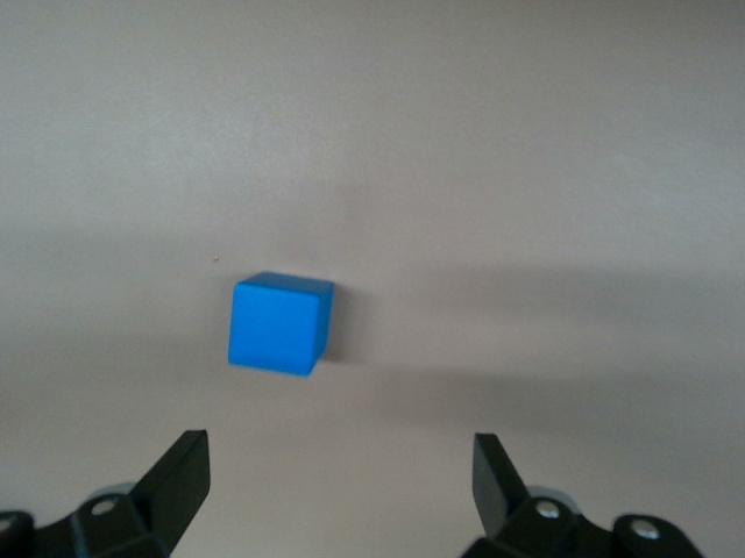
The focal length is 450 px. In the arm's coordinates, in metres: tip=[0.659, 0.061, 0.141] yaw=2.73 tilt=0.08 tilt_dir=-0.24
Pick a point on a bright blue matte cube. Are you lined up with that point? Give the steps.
Bright blue matte cube: pixel (281, 316)
Where the gripper would land: (373, 342)
Offset right in the picture ≈ -0.047 m
Offset up in the picture ≈ 0.028 m
Picture right, in the arm's axes = (cos(yaw), sin(yaw)) = (cos(2.73), sin(2.73)) = (-0.916, 0.400)
Picture up, in the arm's axes = (-sin(yaw), cos(yaw)) = (-0.400, -0.916)
Move = offset right × picture right + offset up × picture up = -0.047 × (-0.916, 0.400) + 0.028 × (-0.400, -0.916) = (0.032, -0.044) m
Target = tip + move = (0.659, 0.061) + (0.032, -0.044) = (0.691, 0.017) m
Length of the move = √(0.032² + (-0.044)²) = 0.054 m
Lined up (within 0.02 m)? 0.054 ≥ 0.02, so no
